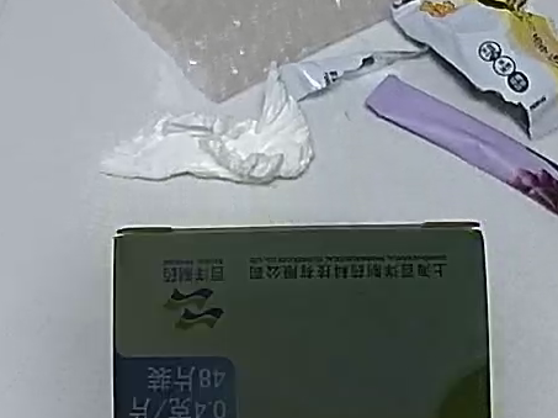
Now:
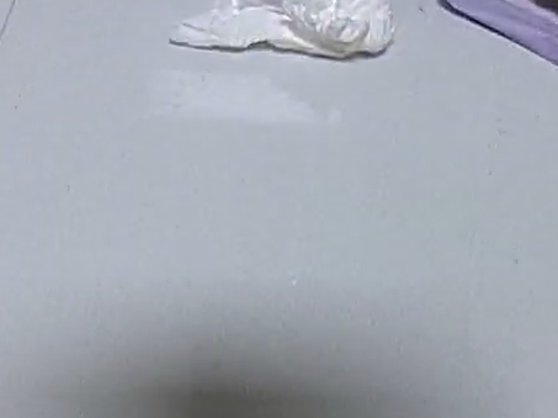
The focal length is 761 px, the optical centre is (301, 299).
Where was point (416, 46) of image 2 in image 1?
[339, 159]
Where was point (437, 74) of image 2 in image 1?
[356, 193]
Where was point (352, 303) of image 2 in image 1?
out of view
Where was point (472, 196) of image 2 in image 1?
hidden
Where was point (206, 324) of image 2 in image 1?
out of view
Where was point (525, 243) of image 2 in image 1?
hidden
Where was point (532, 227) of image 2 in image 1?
hidden
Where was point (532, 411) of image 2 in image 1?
out of view
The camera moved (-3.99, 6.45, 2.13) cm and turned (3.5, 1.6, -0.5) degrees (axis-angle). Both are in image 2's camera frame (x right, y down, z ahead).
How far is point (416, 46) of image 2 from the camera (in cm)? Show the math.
Same point in image 1: (339, 159)
Lens distortion: too large to triangulate
Depth ≈ 29.5 cm
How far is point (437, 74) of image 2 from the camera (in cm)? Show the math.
Same point in image 1: (356, 193)
Lens distortion: too large to triangulate
Depth ≈ 28.8 cm
